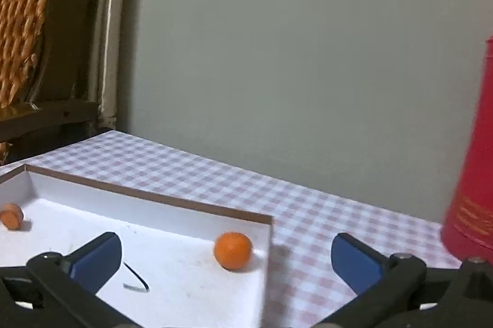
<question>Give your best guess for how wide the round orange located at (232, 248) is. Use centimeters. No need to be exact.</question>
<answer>4 cm</answer>
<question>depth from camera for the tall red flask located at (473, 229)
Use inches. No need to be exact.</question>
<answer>14 in</answer>
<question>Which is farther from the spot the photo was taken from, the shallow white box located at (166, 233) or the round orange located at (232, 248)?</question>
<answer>The shallow white box</answer>
